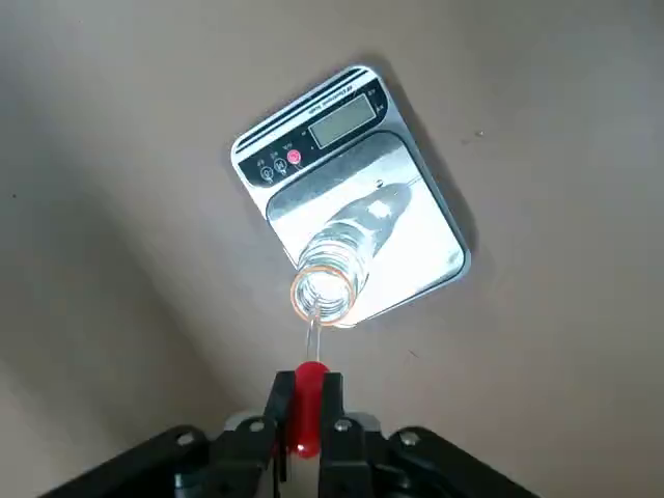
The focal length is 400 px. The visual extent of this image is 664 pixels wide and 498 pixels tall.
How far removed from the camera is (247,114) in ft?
1.184

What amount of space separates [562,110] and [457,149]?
0.290 ft

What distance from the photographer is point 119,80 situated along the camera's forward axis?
0.367m

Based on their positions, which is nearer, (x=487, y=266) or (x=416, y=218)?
(x=416, y=218)

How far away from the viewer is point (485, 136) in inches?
13.44

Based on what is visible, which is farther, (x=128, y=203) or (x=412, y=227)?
(x=128, y=203)

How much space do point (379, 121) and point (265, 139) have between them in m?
0.101

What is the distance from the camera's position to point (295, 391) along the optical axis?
139 millimetres

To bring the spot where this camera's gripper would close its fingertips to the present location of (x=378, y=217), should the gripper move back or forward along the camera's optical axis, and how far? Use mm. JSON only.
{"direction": "forward", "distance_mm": 185}

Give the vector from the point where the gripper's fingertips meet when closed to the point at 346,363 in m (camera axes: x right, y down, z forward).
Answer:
(0.022, 0.065, 0.271)

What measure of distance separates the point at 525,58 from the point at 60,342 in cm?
56.3

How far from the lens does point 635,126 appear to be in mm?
324

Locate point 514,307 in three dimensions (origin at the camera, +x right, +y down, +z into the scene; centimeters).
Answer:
(17.3, 5.5, 38.4)

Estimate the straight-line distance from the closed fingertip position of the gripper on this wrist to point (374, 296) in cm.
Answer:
21.7

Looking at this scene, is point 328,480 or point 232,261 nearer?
point 328,480

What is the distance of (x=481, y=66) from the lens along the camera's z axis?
32.6cm

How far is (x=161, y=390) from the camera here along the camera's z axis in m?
0.471

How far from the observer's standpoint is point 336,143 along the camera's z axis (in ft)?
1.117

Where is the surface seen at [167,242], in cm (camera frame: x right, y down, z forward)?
(-17.0, -0.9, 41.0)

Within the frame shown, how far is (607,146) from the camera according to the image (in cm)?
33.1

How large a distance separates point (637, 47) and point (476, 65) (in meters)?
0.119

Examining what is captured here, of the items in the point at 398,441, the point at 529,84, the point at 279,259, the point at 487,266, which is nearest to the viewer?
the point at 398,441

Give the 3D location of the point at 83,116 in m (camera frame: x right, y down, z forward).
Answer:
(-0.239, -0.128, 0.381)

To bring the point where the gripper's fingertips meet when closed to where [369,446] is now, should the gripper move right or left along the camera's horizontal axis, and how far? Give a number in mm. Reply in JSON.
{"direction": "right", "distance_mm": 18}

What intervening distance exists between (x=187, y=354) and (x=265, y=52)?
0.324 metres

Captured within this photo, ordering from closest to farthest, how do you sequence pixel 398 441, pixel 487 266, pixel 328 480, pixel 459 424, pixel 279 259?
pixel 328 480, pixel 398 441, pixel 487 266, pixel 279 259, pixel 459 424

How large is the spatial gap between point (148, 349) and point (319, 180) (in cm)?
28.5
